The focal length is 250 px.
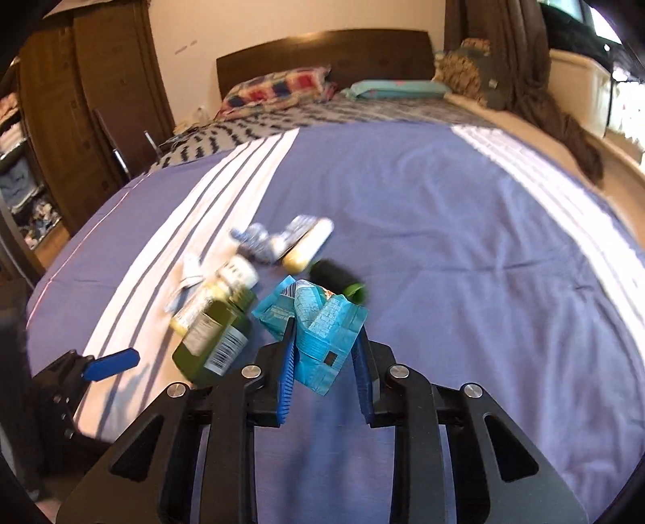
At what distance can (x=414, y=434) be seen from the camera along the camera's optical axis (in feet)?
0.15

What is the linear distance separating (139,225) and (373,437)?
1.731ft

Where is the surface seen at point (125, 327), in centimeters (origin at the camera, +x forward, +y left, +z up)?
(21.2, 22.4, -7.0)

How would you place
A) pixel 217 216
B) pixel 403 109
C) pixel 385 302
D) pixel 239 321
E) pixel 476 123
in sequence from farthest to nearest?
pixel 403 109 → pixel 476 123 → pixel 217 216 → pixel 385 302 → pixel 239 321

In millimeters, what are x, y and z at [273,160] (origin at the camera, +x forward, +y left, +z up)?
(483, 102, 222)

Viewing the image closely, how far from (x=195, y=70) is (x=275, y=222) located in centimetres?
193.7

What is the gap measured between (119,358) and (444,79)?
71.41 inches

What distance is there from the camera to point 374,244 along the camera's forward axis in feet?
0.80

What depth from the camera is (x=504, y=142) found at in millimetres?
485

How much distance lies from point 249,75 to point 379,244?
1.72 meters

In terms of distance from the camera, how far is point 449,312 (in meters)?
0.17

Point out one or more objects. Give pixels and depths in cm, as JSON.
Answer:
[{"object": "crumpled teal wrapper", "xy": [319, 323], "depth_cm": 10.8}]

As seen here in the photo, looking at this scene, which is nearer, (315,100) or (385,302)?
(385,302)

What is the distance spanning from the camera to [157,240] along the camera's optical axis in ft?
1.12

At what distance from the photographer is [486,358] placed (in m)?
0.14

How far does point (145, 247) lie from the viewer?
1.089 feet

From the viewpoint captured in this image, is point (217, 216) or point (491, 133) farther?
point (491, 133)

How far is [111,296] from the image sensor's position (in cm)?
25.8
